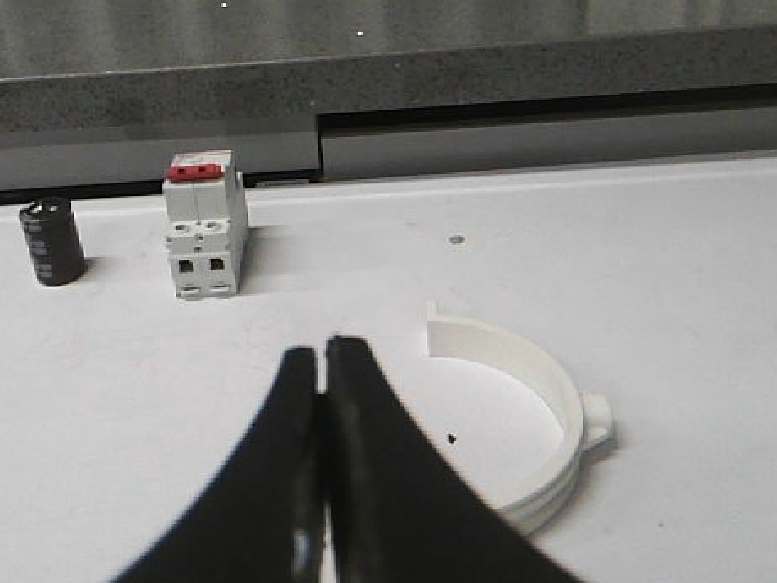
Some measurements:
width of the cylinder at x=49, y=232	0.027 m
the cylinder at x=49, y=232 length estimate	0.052 m
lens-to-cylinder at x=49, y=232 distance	0.490 m
